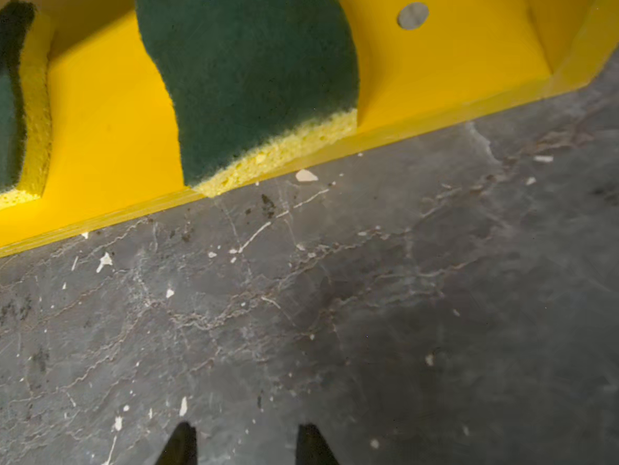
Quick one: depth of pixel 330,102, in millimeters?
114 millimeters
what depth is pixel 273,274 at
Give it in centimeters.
14.0 centimeters
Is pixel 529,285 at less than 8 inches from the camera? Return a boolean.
true
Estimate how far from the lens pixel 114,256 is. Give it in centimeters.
16.5 centimeters
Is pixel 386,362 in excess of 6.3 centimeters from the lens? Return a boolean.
true
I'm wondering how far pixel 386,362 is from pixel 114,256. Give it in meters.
0.134 meters
